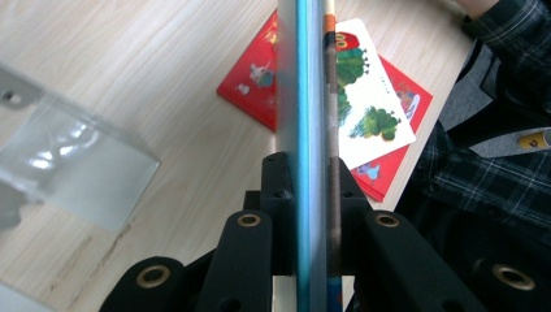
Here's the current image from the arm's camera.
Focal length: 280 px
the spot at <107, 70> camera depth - 31.0 centimeters
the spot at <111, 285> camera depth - 28.2 centimeters
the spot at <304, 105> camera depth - 7.3 centimeters
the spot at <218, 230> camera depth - 31.4 centimeters
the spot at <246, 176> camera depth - 32.9 centimeters
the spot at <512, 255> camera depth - 38.0 centimeters
